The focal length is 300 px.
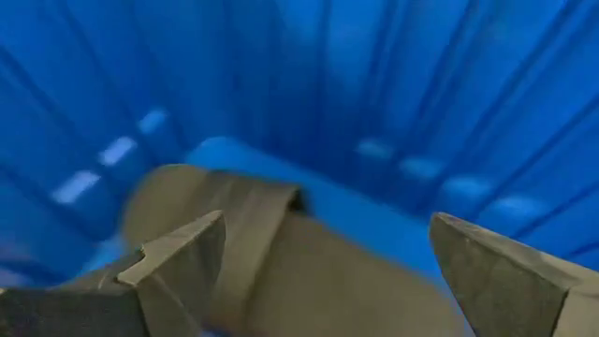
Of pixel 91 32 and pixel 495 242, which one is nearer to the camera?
pixel 495 242

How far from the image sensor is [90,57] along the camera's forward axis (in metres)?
0.167

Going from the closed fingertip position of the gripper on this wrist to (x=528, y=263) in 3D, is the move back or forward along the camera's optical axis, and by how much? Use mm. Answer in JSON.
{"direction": "back", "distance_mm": 42}

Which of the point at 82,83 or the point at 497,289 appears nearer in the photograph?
the point at 497,289

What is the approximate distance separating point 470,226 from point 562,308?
0.112 ft

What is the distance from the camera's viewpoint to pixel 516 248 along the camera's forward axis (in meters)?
0.075

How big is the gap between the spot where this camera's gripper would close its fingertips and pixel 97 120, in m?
0.164

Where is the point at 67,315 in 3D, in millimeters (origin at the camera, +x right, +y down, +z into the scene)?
(-33, 21, 43)

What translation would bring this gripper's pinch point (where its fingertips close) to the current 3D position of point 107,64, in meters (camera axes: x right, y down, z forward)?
(-0.125, -0.082, 0.067)

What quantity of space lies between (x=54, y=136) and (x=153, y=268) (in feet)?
0.505

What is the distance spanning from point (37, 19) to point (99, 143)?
0.075 m

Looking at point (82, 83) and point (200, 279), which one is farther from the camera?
point (82, 83)

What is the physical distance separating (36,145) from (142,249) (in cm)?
14.0

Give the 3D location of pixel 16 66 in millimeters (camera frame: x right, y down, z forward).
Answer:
(-134, -49, 141)

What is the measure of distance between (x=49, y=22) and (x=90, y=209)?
11.5 cm

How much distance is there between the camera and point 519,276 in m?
0.068

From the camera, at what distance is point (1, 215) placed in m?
0.160

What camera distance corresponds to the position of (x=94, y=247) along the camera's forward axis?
0.217m

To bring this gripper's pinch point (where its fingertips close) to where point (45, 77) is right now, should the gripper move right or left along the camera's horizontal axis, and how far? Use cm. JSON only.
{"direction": "left", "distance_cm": 14.1}

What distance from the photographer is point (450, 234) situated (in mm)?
93

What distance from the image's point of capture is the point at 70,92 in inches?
6.51

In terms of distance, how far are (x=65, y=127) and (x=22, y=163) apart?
2.7cm

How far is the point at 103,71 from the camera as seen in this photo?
17.6 centimetres

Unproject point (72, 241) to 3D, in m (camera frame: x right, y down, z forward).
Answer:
(-0.153, 0.047, 0.200)

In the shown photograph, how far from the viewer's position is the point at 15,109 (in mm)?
147
